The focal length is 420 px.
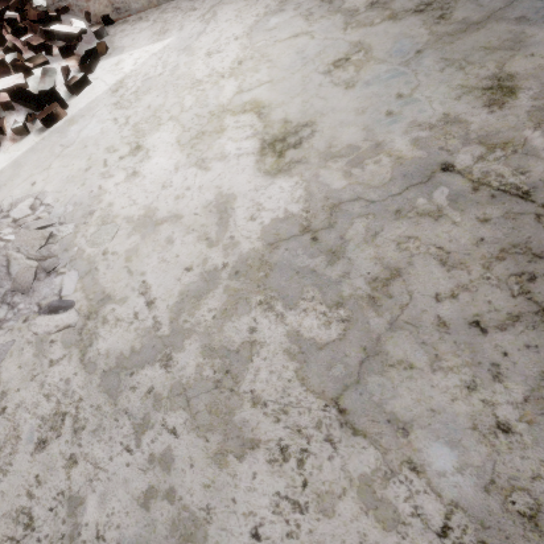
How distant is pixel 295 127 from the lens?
8.70ft

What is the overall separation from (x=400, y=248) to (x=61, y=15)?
444 centimetres

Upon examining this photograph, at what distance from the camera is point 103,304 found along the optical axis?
217 centimetres

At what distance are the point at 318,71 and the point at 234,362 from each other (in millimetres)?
2072

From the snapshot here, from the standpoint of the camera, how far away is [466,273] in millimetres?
1760

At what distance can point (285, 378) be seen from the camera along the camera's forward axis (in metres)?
1.66

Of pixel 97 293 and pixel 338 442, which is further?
pixel 97 293

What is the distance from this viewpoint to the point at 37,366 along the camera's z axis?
79.8 inches

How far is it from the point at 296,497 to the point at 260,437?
25 cm

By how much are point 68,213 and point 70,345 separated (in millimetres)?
1085

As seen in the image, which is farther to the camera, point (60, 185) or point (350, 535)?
point (60, 185)

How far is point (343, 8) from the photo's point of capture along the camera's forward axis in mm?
3339

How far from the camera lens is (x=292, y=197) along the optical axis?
7.52 feet

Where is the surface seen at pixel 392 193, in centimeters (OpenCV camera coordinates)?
(56, -36, 213)

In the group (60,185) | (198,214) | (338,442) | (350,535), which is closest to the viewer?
(350,535)

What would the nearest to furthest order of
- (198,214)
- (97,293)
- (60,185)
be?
(97,293) < (198,214) < (60,185)

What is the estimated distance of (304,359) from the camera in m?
1.69

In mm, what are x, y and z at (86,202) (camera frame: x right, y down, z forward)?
(-1232, -445, 2779)

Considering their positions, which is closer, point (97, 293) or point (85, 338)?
point (85, 338)

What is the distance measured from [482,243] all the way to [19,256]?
2453 millimetres

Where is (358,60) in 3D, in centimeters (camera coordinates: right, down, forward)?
(52, -130, 289)

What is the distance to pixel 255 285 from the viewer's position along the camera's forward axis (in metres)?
1.99

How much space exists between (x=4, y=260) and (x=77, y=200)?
0.64 meters
